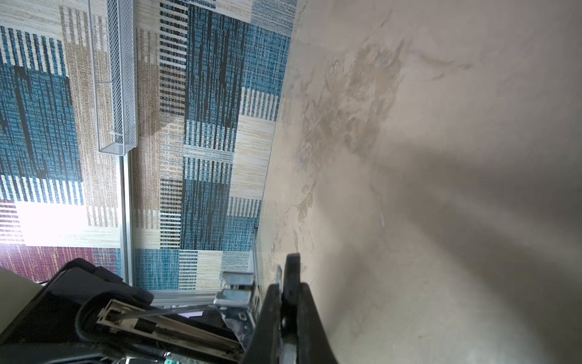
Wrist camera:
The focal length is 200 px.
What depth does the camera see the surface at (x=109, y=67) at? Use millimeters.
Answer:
493 mm
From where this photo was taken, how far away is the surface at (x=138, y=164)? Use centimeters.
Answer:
58.9 cm
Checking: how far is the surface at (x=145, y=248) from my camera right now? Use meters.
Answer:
0.687 m
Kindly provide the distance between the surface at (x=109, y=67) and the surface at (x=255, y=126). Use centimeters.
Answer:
36.8 cm
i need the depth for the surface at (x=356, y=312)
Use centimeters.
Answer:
15.4 cm
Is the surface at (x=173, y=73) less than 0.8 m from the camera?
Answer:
Yes
